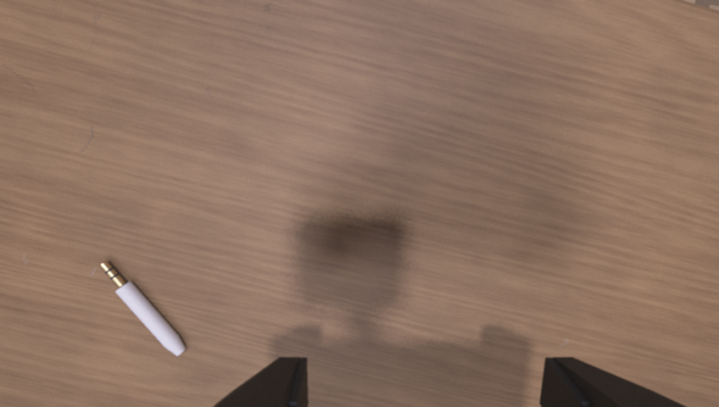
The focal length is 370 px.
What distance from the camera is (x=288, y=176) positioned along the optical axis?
16.3 centimetres

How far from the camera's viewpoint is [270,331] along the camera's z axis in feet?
0.59

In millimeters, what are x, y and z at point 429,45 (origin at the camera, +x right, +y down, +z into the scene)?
(29, -65, 152)

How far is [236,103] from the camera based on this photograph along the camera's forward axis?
15.7 centimetres

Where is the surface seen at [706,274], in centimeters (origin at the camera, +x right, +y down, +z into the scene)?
(16.2, 3.3, 17.2)

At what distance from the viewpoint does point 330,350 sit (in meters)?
0.18

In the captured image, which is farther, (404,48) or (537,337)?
(537,337)

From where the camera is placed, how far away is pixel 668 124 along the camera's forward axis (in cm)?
15.8

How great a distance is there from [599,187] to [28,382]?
0.958ft

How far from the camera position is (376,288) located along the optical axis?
6.87 inches

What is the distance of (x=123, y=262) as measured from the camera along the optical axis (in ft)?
0.56

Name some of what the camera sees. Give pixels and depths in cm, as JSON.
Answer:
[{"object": "plug", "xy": [145, 311], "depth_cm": 17.0}]

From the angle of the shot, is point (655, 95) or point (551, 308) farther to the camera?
point (551, 308)

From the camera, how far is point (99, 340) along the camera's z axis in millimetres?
181

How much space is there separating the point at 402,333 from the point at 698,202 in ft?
0.48

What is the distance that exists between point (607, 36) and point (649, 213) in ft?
0.26

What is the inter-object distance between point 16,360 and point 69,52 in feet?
0.50
